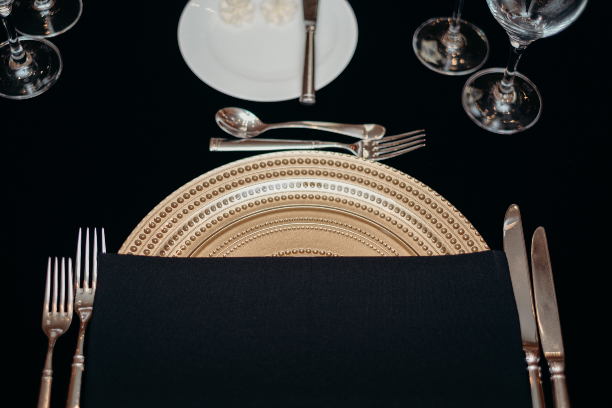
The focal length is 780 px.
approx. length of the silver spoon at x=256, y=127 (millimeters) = 152
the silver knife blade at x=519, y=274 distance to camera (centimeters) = 61.6
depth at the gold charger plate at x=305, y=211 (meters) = 0.652
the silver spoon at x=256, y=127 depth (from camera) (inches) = 27.6
